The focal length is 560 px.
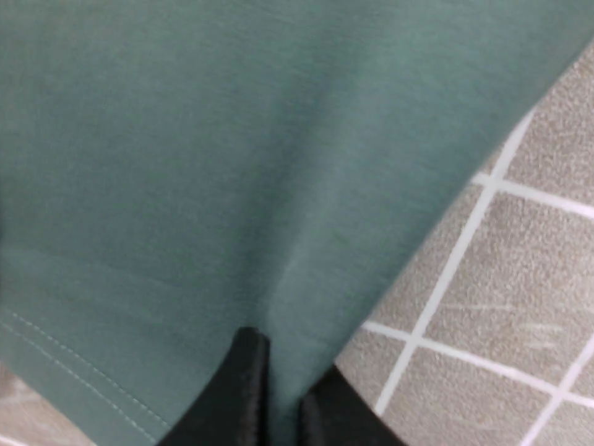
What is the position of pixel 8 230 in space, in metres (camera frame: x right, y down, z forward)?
(-0.076, 0.002, 0.144)

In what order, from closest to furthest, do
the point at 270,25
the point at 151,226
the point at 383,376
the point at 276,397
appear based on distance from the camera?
the point at 276,397, the point at 270,25, the point at 151,226, the point at 383,376

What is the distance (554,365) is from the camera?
0.15m

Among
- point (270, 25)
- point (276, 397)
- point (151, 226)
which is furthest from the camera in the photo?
point (151, 226)

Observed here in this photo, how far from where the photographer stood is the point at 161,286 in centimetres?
13.8

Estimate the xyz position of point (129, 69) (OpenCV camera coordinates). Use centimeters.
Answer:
(-3.7, -3.3, 12.0)

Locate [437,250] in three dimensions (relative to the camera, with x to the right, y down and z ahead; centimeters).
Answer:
(3.4, 0.7, 13.7)

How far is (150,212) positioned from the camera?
0.13m

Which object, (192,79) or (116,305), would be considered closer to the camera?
(192,79)

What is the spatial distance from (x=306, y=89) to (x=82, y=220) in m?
0.07

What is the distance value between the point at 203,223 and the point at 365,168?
0.04 metres

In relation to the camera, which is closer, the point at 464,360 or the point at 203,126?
the point at 203,126

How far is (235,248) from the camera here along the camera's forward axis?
0.13 m

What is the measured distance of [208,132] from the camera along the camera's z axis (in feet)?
0.41

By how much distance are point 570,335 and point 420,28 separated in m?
0.09

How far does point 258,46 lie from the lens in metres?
0.12

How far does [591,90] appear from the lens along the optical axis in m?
0.12

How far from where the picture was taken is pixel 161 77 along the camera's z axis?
12.0cm

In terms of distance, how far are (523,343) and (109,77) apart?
0.390ft

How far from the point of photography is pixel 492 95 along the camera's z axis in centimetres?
10.6

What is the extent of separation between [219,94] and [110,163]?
1.27 inches

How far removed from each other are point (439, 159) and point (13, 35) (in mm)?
95

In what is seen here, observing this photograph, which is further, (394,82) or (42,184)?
(42,184)
